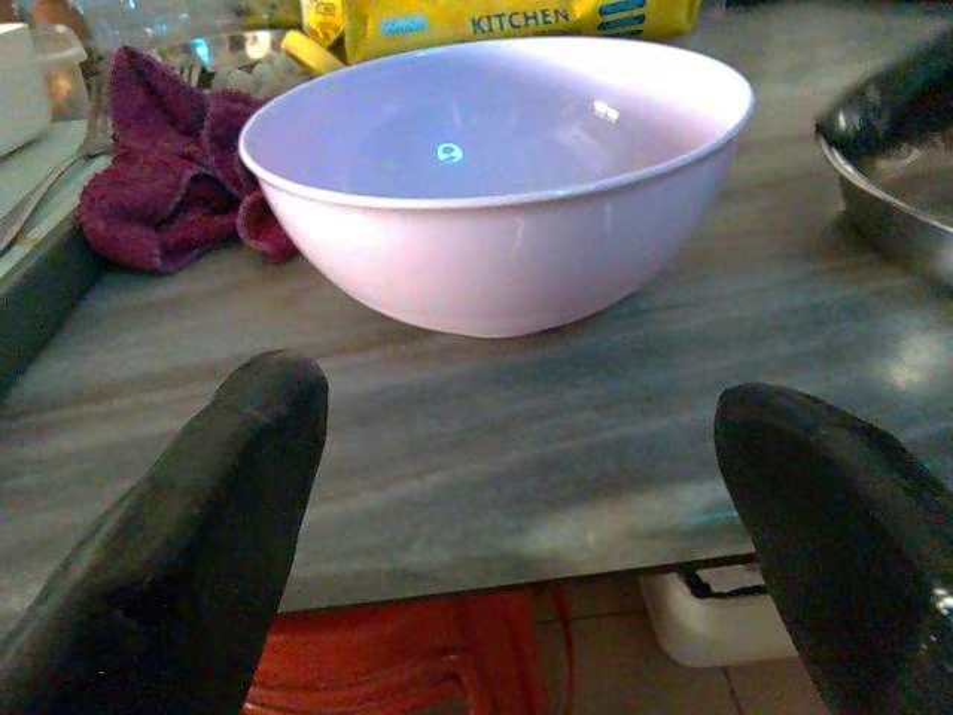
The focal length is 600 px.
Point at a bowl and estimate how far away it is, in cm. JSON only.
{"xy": [581, 133], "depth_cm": 22.3}
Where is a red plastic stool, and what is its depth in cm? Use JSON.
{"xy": [405, 656], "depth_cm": 39.2}
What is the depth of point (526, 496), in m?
0.139
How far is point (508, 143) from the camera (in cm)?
23.1
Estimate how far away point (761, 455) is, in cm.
8.6
